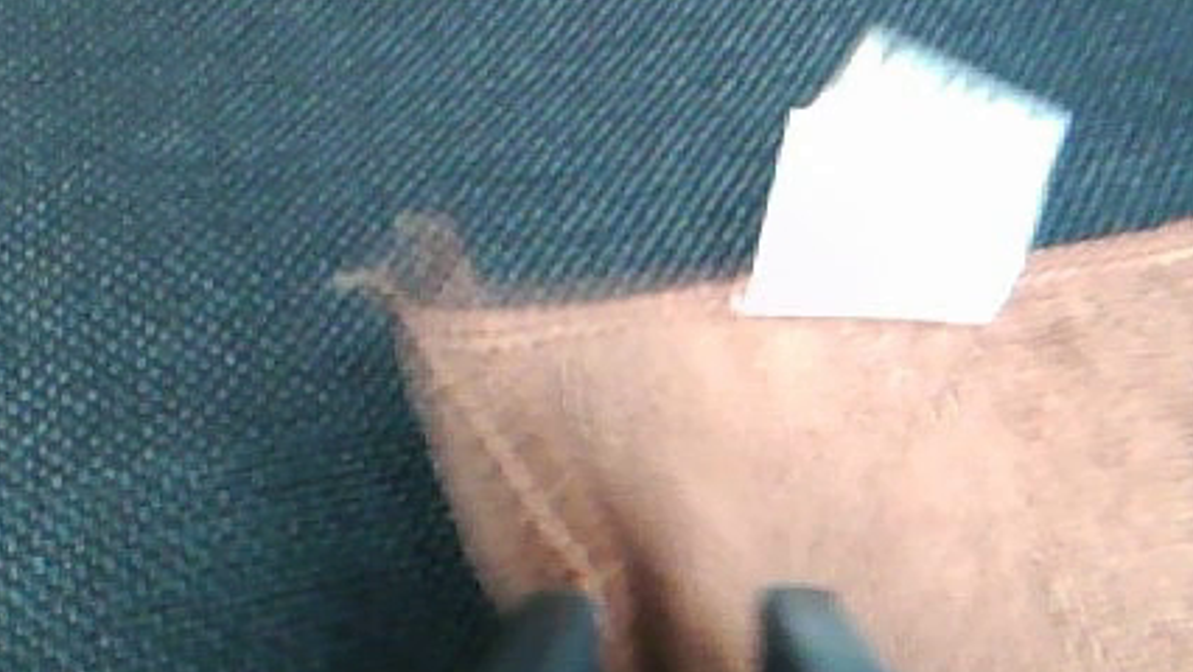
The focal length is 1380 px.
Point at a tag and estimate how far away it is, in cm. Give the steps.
Pixel: (903, 180)
Opposite edges: (775, 159), (1032, 238)
Apparent size = sqrt((1032 - 775)**2 + (238 - 159)**2) = 269 px
Real size ~ 3.4 cm
Depth = focal length * real size / apparent size = 1380 * 3.4 / 269 = 17.4 cm
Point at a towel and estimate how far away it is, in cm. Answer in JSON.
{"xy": [1129, 530], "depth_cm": 15.2}
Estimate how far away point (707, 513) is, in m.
0.141
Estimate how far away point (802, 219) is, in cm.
17.0
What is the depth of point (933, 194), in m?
0.175
